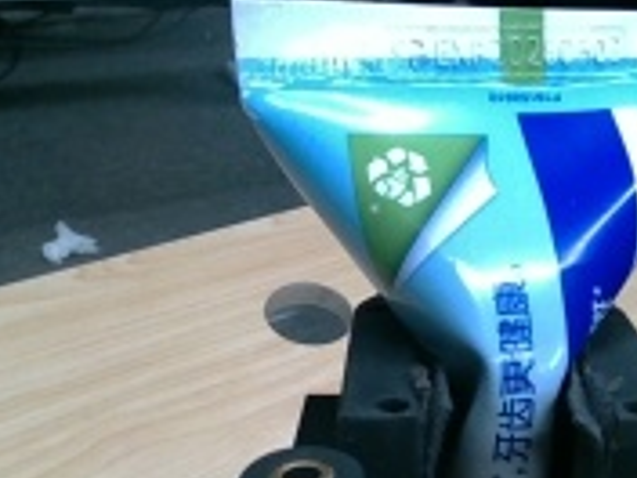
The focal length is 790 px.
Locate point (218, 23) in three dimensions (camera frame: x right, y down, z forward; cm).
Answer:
(-24.7, -54.7, 211.3)

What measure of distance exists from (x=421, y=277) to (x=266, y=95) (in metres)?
0.03

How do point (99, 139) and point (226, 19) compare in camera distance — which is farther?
point (226, 19)

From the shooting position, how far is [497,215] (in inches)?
3.33

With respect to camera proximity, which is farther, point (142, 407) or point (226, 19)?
point (226, 19)

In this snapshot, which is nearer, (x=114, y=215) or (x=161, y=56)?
(x=114, y=215)

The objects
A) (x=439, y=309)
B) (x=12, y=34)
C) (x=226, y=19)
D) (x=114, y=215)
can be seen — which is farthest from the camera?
(x=226, y=19)

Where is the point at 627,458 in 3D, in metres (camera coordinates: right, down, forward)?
(0.030, 0.021, 0.072)

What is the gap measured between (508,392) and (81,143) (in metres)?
1.63

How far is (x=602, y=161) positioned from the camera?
0.09 m

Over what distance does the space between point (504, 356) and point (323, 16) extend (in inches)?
1.66

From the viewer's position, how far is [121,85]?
5.942 ft

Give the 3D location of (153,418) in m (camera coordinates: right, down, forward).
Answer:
(-0.076, 0.085, 0.374)

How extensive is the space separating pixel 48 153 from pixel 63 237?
0.25 meters

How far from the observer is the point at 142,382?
389 mm

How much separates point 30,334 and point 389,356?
0.35m

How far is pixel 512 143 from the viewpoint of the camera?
0.09m

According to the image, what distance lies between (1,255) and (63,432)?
1.07 m

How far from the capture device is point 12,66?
1.80 meters

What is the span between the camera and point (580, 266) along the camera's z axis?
0.08 meters

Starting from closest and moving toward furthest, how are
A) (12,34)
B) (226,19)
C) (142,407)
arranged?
(142,407), (12,34), (226,19)

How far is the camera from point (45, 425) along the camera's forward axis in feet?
1.19

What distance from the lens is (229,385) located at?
39.4cm
